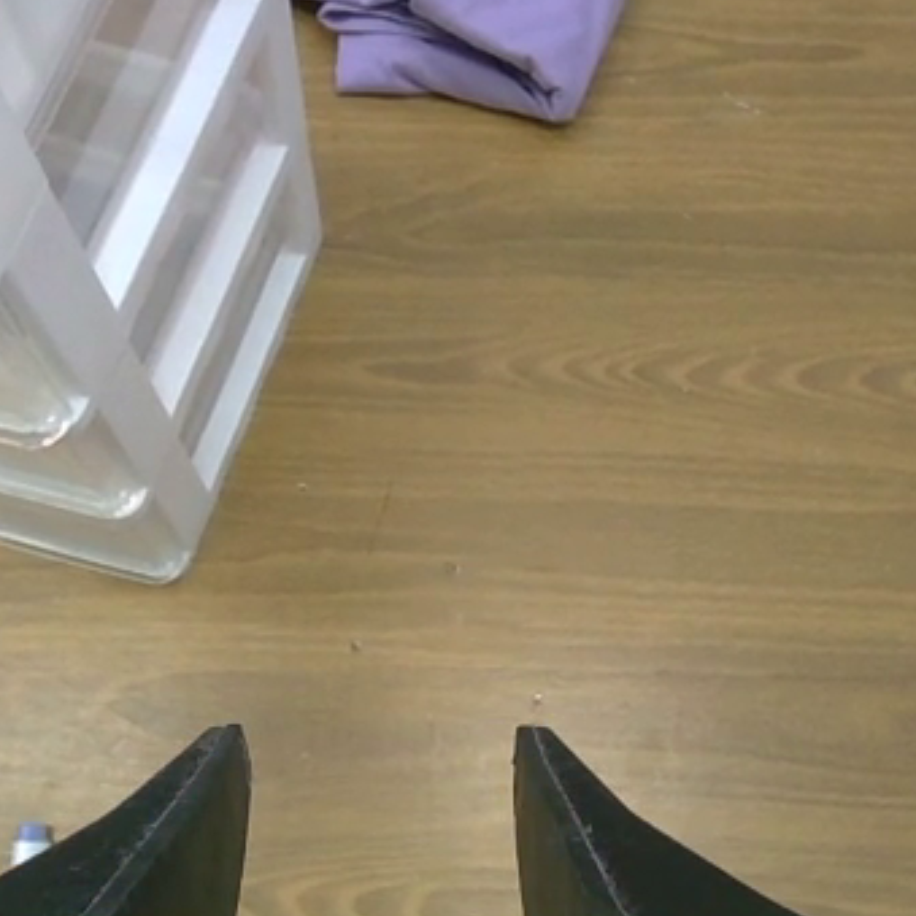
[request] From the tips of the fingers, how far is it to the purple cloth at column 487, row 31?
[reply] Roughly 38.0cm
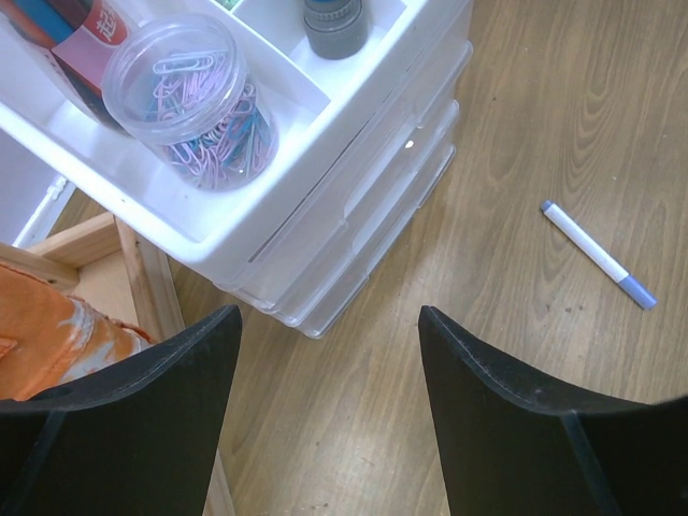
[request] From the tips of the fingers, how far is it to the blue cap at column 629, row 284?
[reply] Roughly 31.8cm
